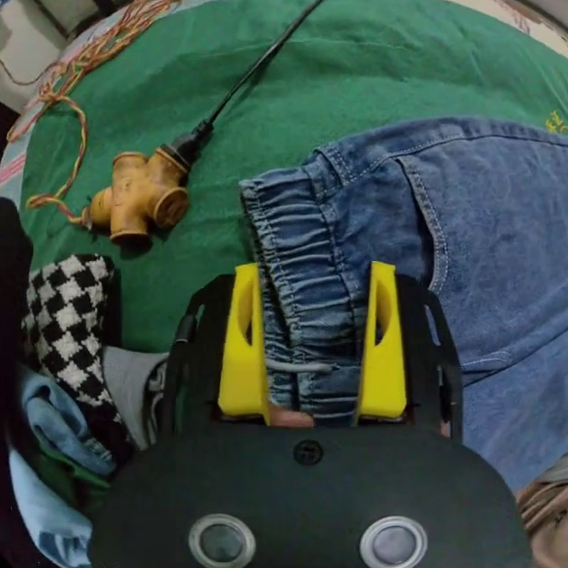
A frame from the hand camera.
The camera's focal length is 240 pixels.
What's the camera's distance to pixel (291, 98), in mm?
I'd estimate 171 millimetres.
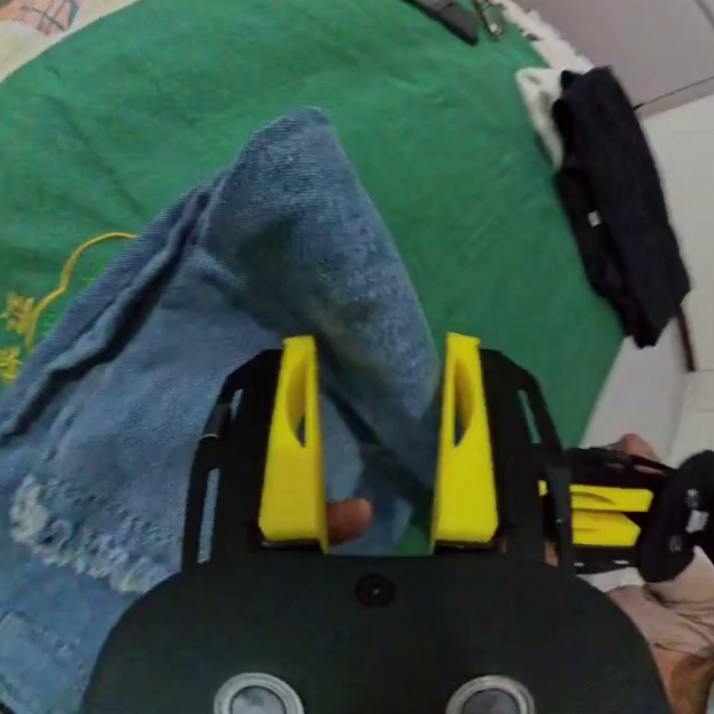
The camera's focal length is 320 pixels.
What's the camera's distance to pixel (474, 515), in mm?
I'd estimate 64 millimetres.
